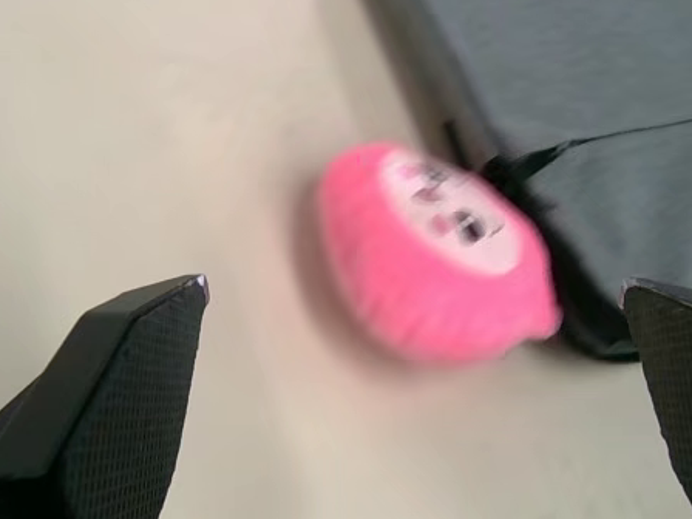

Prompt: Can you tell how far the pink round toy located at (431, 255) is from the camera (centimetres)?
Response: 19.7

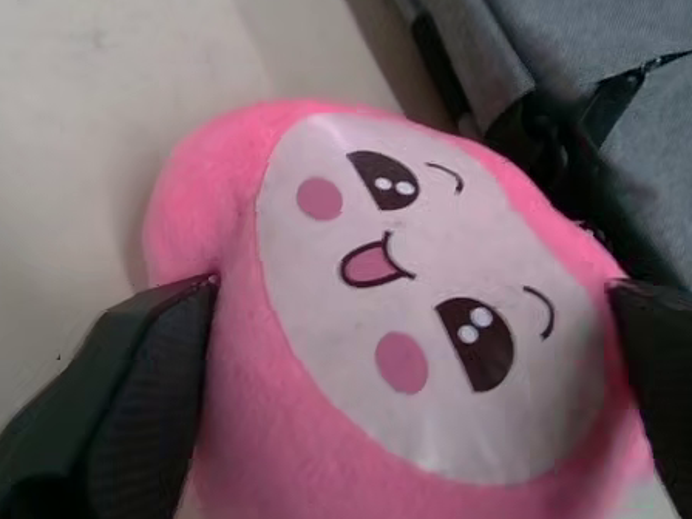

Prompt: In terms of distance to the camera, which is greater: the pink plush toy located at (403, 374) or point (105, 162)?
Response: point (105, 162)

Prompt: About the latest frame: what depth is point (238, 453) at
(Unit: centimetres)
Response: 8.8

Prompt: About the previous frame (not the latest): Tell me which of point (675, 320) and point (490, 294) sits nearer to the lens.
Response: point (675, 320)

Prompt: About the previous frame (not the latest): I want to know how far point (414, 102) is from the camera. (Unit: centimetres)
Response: 29.2

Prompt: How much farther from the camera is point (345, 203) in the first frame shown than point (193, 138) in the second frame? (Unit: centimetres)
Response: 10.5

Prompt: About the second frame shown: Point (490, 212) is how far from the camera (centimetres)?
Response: 10.5

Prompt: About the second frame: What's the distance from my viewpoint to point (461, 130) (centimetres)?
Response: 15.3

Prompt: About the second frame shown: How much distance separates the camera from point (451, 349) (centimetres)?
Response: 8.9

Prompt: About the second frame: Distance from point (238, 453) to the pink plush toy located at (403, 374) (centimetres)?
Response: 2.6

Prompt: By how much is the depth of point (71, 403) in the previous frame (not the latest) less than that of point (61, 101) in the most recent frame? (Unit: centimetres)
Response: 5.7

